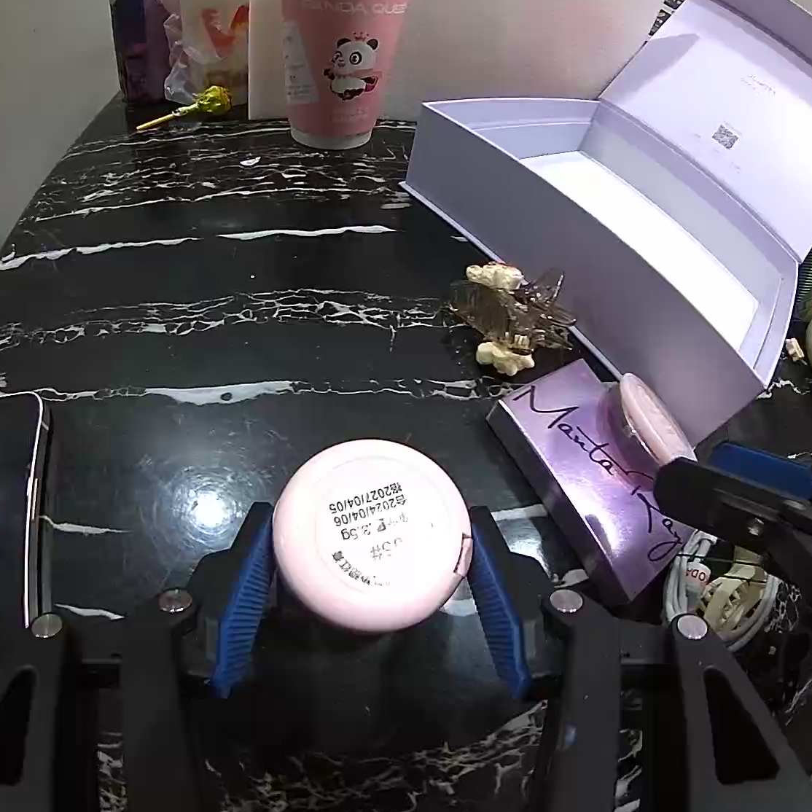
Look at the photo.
Does the round pink compact near <373, 535> measure over 7.8 cm across? (Y/N) N
The round pink compact near <373, 535> stays where it is. Does the lilac box near <592, 476> need to be moved left or right to reach it? Left
